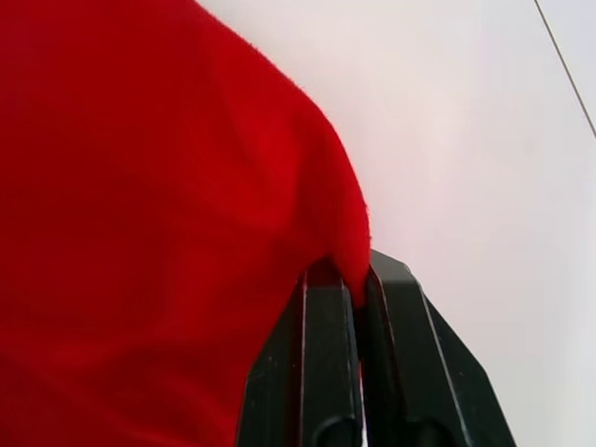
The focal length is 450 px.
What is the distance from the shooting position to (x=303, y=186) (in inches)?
3.89

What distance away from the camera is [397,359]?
0.061m

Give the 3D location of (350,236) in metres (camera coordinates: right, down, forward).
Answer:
(0.010, 0.002, 0.084)

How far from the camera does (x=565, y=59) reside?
194 mm

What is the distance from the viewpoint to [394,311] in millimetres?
67

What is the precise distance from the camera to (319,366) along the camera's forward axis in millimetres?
61

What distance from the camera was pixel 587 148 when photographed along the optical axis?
18.9cm

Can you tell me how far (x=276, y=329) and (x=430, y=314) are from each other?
0.078 feet

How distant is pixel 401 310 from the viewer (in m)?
0.068

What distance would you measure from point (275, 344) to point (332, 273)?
17 millimetres

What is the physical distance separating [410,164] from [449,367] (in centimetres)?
10.4

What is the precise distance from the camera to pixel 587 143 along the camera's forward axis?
19.0 centimetres

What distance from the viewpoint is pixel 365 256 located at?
0.079 m

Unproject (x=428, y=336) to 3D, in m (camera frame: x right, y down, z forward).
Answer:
(0.019, 0.017, 0.065)

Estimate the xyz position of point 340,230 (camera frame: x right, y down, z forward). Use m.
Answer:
(0.008, 0.001, 0.084)

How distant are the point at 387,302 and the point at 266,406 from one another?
0.077ft

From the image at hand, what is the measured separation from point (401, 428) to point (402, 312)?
0.017m

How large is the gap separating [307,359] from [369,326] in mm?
13
